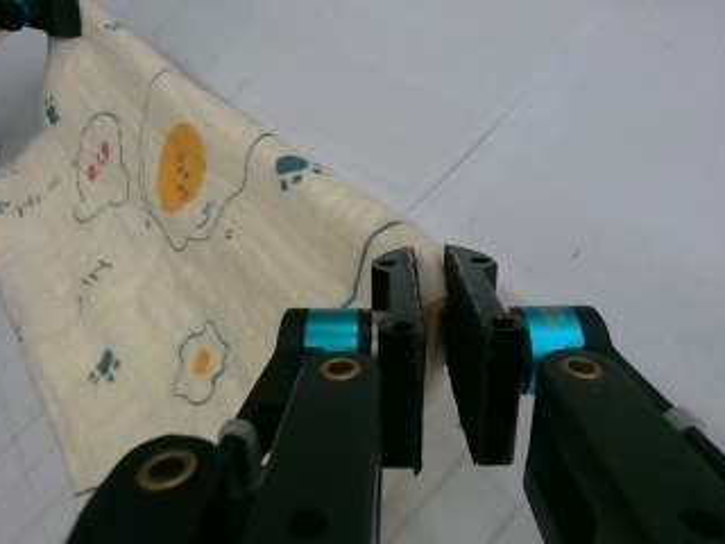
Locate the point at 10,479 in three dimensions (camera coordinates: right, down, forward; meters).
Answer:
(-0.134, 0.079, 0.191)

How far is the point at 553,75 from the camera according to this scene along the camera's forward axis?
19.9 centimetres

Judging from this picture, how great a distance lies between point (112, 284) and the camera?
230 mm

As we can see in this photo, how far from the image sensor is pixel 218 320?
0.635 ft

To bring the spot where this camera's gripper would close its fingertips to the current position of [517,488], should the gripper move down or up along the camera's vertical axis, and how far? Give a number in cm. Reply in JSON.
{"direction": "down", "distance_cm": 5.1}

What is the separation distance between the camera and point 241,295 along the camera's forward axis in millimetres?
191

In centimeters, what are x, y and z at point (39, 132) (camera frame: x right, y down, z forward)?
(-21.1, -9.1, 32.6)

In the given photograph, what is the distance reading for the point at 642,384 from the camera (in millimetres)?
71

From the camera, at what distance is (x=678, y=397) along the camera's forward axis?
0.127m

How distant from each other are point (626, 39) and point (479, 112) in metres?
0.065

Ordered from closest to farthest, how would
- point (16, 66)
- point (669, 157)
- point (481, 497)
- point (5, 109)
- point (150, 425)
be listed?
point (481, 497), point (669, 157), point (150, 425), point (5, 109), point (16, 66)

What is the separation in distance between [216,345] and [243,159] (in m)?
0.072

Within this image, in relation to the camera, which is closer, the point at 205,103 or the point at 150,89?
the point at 205,103

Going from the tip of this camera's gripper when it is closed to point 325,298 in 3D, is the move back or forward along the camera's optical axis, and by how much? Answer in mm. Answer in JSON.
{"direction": "forward", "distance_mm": 52}

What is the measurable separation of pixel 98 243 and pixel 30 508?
122 mm

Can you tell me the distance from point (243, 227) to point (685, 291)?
0.152m

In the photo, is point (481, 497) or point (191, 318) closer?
point (481, 497)

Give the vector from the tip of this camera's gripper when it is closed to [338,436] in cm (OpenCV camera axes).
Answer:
(-1.5, 1.2, -5.6)

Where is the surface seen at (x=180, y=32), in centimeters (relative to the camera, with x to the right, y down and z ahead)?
(-12.3, -16.2, 33.5)

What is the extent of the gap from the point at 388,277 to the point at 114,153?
222 mm

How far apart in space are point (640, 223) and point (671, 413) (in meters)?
0.109

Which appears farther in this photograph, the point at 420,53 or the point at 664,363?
the point at 420,53

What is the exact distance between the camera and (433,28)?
0.794 feet

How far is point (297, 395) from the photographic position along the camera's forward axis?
0.208 ft

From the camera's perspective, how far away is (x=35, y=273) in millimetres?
253

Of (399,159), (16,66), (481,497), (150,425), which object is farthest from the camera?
(16,66)

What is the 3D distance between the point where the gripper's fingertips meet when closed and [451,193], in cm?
8.5
